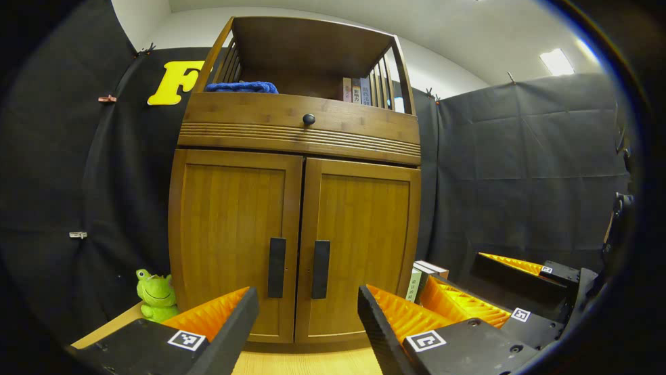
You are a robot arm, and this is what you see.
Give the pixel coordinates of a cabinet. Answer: (293, 211)
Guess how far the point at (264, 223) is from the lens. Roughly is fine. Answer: about 42 centimeters
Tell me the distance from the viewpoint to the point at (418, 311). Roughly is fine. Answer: about 9 centimeters
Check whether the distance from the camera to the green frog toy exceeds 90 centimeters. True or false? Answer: false
